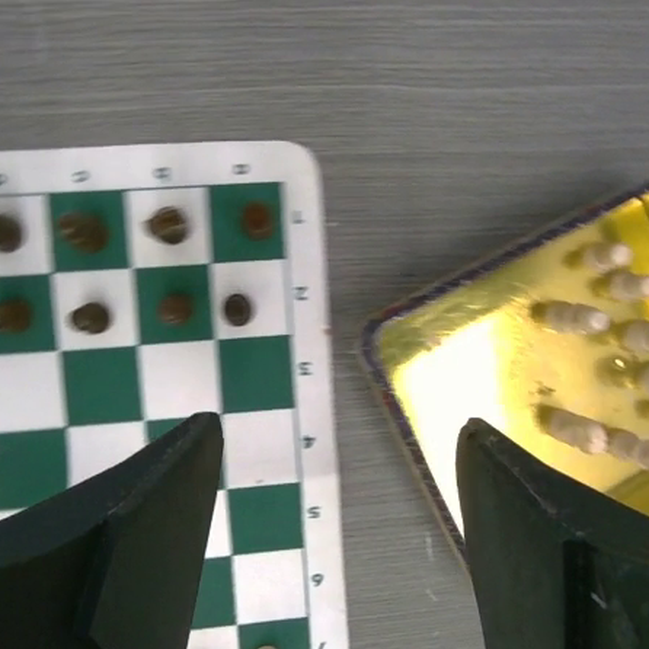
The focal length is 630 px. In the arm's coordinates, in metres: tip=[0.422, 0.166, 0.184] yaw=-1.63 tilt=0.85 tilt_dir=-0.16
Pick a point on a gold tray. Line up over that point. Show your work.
Gold tray: at (467, 360)
Going straight down, the gripper lands at: (300, 381)
Gap right in the image ≈ 0.086 m
Gap up in the image ≈ 0.010 m
Image right, in the arm's axes = (cos(yaw), sin(yaw)) = (cos(-1.63), sin(-1.63)) = (-0.059, -0.998)
Image up, in the arm's axes = (-sin(yaw), cos(yaw)) = (0.998, -0.059)
Move = gap right * image right + gap up * image up = 0.086 * (-0.059, -0.998) + 0.010 * (0.998, -0.059) = (0.005, -0.086) m
Goal = tip + move = (0.422, 0.166) + (0.005, -0.086) = (0.427, 0.080) m
Length of the move = sqrt(0.005^2 + (-0.086)^2) = 0.086 m
Lined up already (within 0.02 m)? 0.086 >= 0.02, so no
